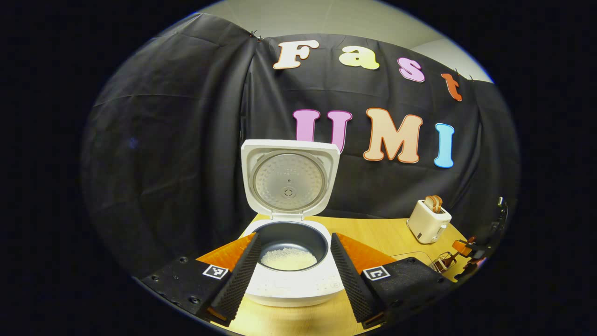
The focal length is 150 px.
<question>Point (266, 72) — depth?</question>
<answer>658 mm.</answer>
<question>Looking at this photo, what's the depth of point (384, 76)?</question>
<answer>523 mm.</answer>
<question>Please tell me the depth of point (387, 122) as seen from the camera.</question>
<answer>586 mm.</answer>
<question>I want to know how far point (266, 255) is from the camera.</question>
<answer>354 mm.</answer>
<question>I want to know how far point (368, 184) is from the camera.</question>
<answer>708 mm.</answer>
<question>If you stretched a string from point (368, 184) straight to point (311, 161), how long would it be?</question>
<answer>510 mm.</answer>
